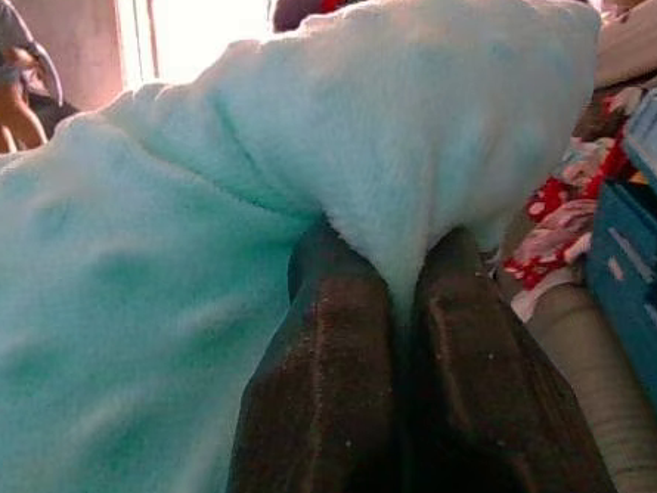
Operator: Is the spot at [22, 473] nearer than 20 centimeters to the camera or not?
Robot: Yes
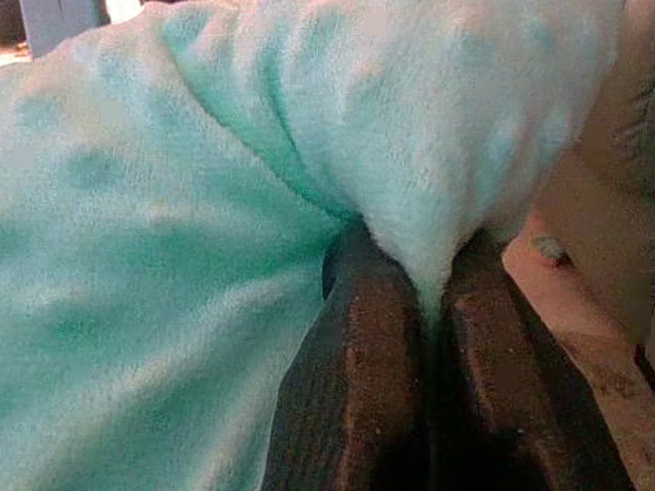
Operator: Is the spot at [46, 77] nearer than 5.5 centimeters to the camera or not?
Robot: No
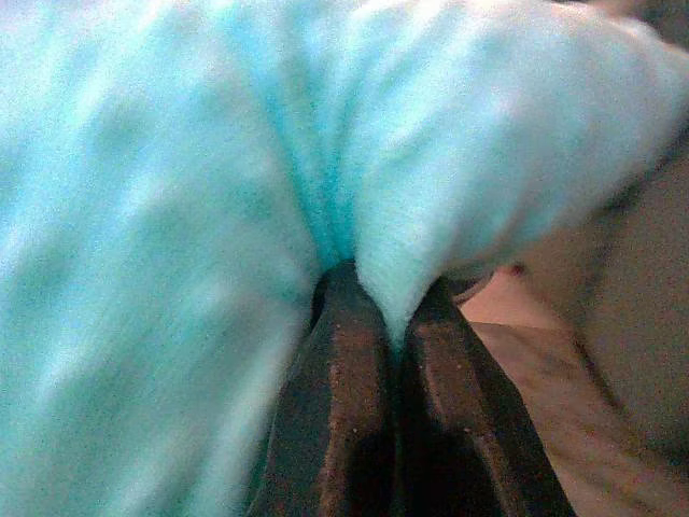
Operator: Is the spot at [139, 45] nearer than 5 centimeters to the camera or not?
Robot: No
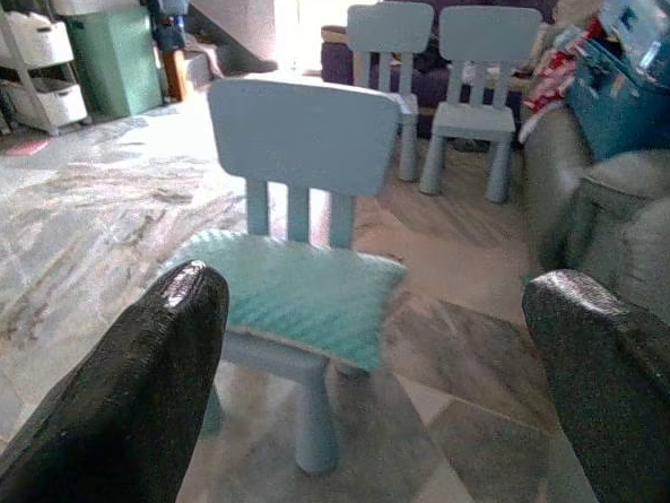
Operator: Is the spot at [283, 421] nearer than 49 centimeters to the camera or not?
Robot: No
